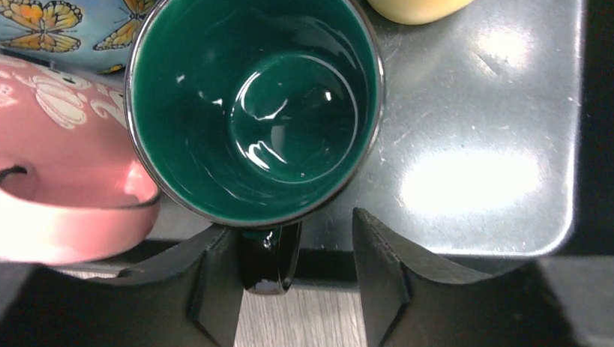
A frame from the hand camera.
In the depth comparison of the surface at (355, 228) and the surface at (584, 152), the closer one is the surface at (355, 228).
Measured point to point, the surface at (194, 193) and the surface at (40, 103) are 7.4cm apart.
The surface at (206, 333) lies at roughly 8.0cm from the camera.
